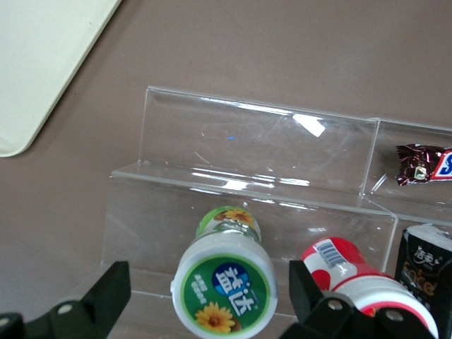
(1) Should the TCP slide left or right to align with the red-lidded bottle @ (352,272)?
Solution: Right
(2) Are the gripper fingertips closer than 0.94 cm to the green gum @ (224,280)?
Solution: No
